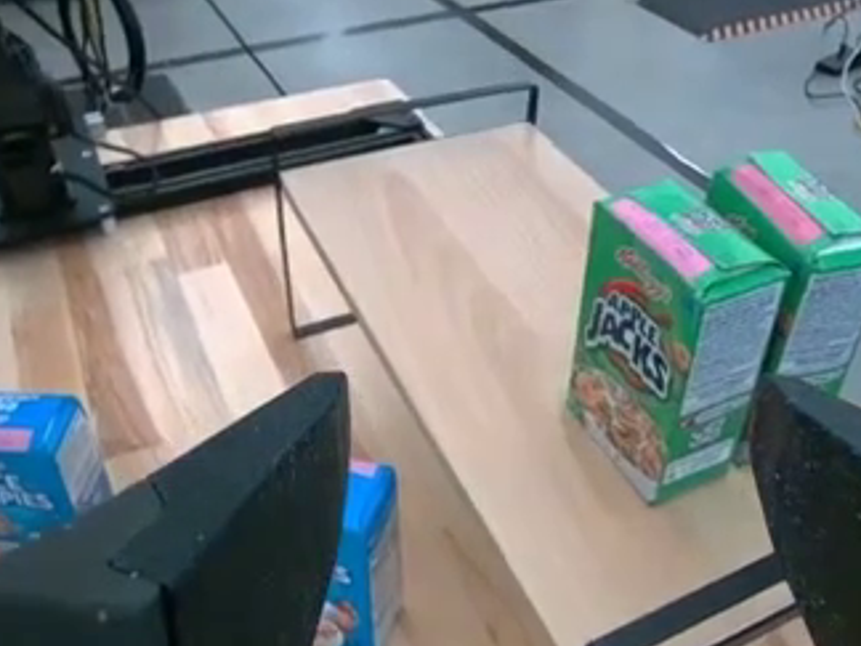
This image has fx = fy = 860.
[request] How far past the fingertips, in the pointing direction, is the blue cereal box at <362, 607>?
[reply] 247mm
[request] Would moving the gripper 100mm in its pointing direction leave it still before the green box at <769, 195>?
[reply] yes
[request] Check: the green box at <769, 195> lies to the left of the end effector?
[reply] no
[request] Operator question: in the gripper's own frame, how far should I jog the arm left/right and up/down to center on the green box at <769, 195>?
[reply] right by 110mm; down by 43mm
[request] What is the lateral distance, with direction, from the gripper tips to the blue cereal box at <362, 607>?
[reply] left by 68mm
